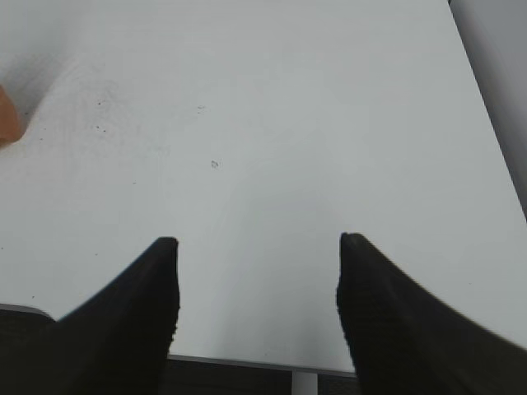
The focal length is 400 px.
(1) Can you confirm the bottle at 6,119 lies to the right of the end effector?
Solution: No.
(2) how far is the bottle at 6,119 in front of gripper along the direction its pointing
In metres, please.
Solution: 0.28 m.
